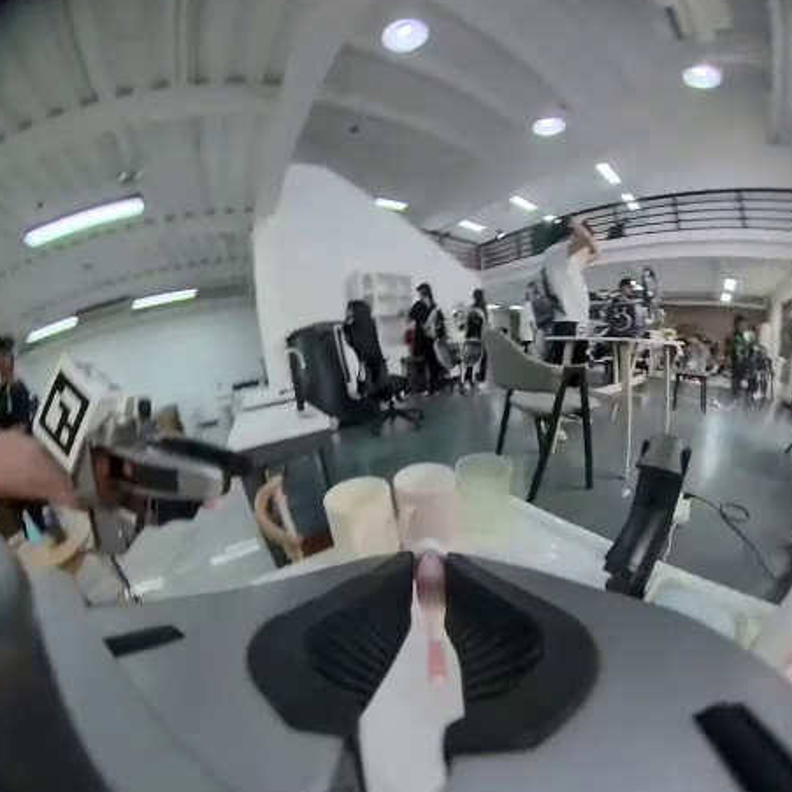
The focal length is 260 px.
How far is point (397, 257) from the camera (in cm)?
404.4
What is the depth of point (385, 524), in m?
0.310
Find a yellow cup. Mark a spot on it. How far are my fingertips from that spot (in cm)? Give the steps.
Where the fingertips would meet: pixel (414, 550), depth ≈ 10.7 cm
Yellow cup: pixel (359, 513), depth ≈ 28.9 cm
Forward = object depth − fingertip depth = 28.9 − 10.7 = 18.2 cm
Right of the fingertips ≈ -7.5 cm
Down from the fingertips ≈ 4.7 cm
Straight-line distance = √(forward² + right² + down²) = √(18.2² + (-7.5)² + 4.7²) = 20.2 cm
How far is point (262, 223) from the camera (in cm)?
220.1
